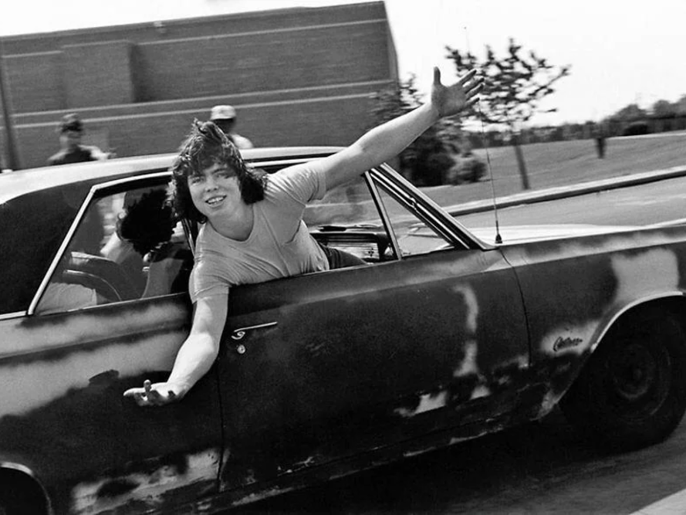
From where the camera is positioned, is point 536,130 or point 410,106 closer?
point 410,106

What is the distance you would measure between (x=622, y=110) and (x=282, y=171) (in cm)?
5256

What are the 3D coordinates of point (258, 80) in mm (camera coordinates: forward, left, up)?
(47640, 4396, 9152)

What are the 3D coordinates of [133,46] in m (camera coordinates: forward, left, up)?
(48.36, 11.04, 11.08)

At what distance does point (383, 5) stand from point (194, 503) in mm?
45316

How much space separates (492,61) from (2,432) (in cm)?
2052

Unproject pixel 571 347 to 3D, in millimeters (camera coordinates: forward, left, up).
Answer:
(3804, -943, -370)

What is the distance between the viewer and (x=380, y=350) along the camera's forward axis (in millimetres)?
3366

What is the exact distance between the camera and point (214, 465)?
306cm

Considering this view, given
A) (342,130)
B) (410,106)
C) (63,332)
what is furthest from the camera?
(342,130)

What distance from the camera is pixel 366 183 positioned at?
3.64 metres

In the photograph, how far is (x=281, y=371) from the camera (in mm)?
3161

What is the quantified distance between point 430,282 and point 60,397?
4.77 feet

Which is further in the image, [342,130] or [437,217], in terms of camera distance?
[342,130]

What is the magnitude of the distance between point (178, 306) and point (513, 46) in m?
22.6

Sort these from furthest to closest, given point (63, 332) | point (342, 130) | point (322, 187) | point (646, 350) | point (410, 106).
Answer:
point (342, 130), point (410, 106), point (646, 350), point (322, 187), point (63, 332)

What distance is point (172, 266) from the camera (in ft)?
10.5

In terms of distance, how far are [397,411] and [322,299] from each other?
0.52 meters

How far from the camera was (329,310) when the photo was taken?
330cm

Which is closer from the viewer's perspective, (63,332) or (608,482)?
(63,332)

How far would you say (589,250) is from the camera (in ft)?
12.8

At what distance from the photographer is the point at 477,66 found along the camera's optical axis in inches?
156

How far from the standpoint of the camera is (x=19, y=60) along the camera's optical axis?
4928cm
